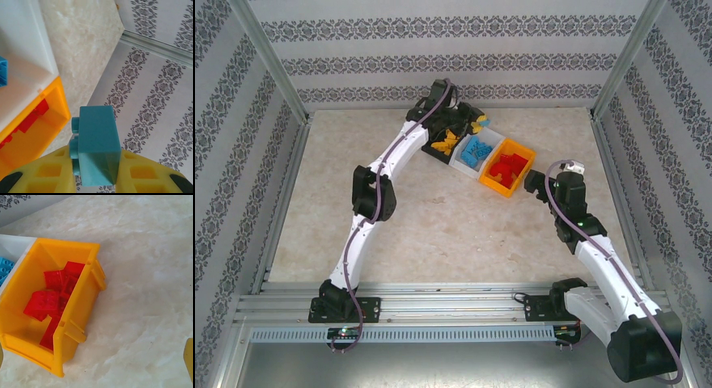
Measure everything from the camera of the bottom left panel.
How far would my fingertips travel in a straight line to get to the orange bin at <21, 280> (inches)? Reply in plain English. 9.0in in a straight line.
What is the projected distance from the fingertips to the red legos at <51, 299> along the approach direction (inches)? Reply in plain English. Looks like 6.8in.
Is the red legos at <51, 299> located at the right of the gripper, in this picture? nope
